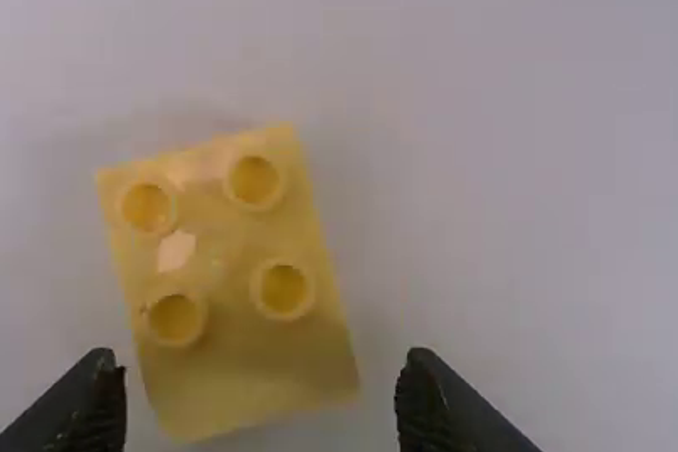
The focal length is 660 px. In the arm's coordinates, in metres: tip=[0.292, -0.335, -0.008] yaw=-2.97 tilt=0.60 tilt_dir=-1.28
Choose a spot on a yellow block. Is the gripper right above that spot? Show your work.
Yellow block: at (226, 273)
Spot straight below the gripper: (256, 385)
Offset right in the image ~ -0.003 m
Offset up in the image ~ 0.016 m
Image right, in the arm's axes = (cos(yaw), sin(yaw)) = (cos(-2.97), sin(-2.97)) = (-0.985, -0.171)
Image up, in the arm's axes = (-sin(yaw), cos(yaw)) = (0.171, -0.985)
Move = offset right * image right + offset up * image up = -0.003 * (-0.985, -0.171) + 0.016 * (0.171, -0.985) = (0.006, -0.015) m
New position = tip + move = (0.292, -0.335) + (0.006, -0.015) = (0.298, -0.350) m
Length of the move = sqrt(0.006**2 + (-0.015)**2) = 0.016 m
Lined up (within 0.02 m)? 0.016 < 0.02, so yes
